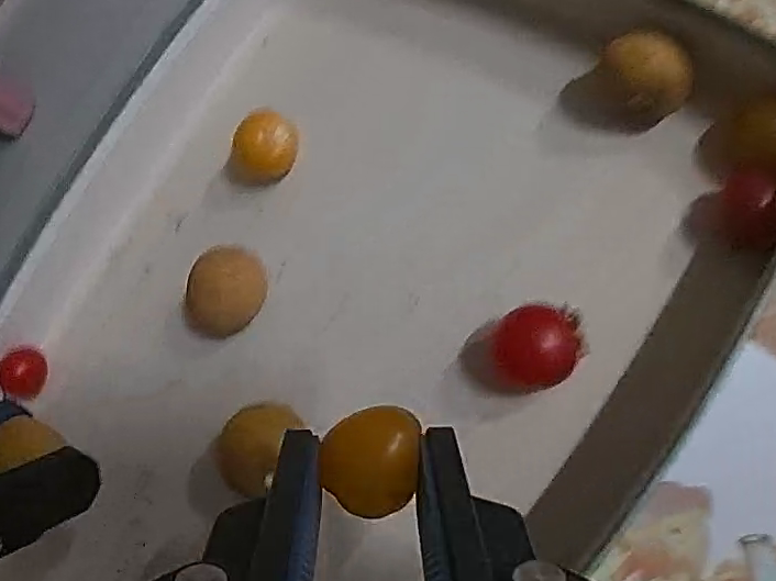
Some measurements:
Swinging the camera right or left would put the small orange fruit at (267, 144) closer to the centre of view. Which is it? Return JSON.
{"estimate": "left"}
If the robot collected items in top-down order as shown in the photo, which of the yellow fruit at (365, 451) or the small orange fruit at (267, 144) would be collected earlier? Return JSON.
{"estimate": "the small orange fruit"}
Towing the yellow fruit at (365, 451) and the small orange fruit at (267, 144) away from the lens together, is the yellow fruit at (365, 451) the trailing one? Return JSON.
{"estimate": "yes"}
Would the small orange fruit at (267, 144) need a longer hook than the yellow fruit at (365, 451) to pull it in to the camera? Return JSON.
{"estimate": "yes"}
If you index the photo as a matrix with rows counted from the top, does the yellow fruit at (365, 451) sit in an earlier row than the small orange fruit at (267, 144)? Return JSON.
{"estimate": "no"}
